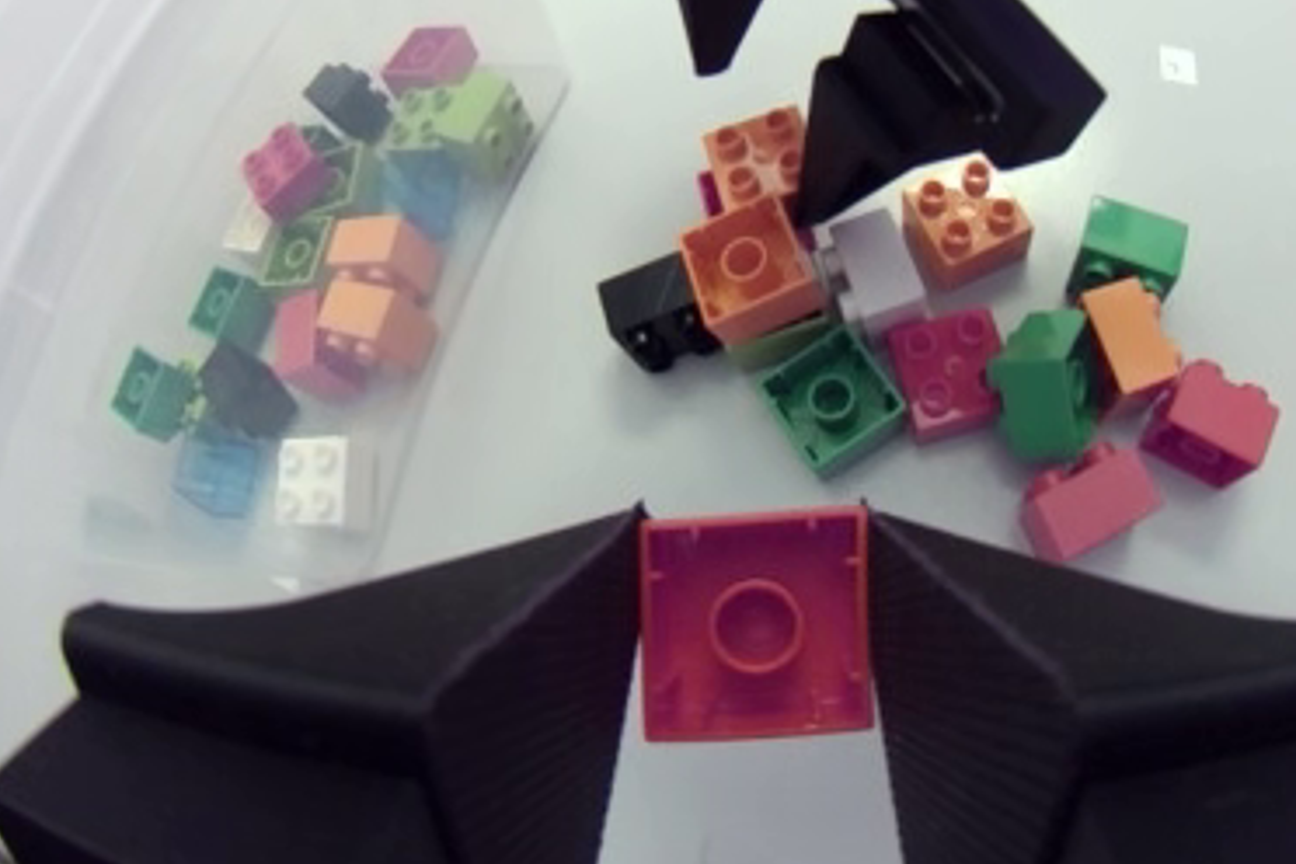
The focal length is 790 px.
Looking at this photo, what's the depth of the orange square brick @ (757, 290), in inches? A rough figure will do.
9 inches
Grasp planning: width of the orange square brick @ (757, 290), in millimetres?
32 millimetres
